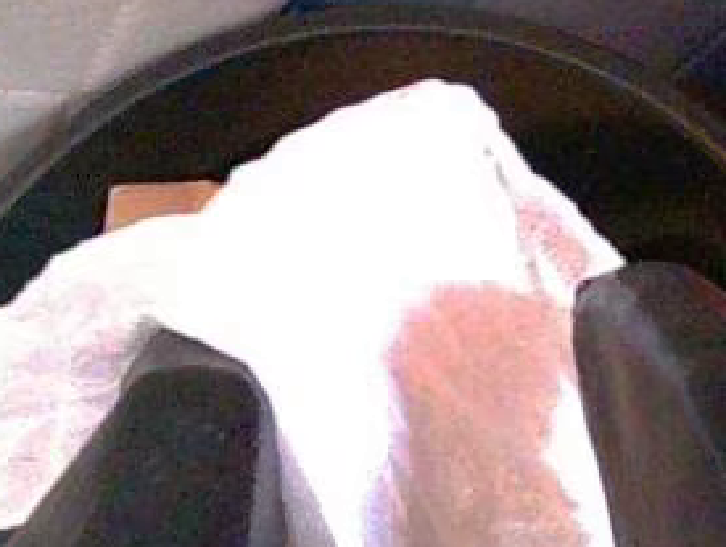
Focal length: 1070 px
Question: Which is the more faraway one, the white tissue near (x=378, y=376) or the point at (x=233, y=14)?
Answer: The point at (x=233, y=14), I'd say.

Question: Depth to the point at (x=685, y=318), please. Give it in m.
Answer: The point at (x=685, y=318) sits about 0.083 meters away.

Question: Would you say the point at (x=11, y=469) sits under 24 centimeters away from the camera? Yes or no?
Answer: Yes

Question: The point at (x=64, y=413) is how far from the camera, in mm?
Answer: 106 millimeters or so.

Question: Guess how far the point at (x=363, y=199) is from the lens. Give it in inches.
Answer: Depth: 4.2 inches.

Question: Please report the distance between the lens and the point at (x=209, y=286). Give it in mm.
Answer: About 93 millimeters.

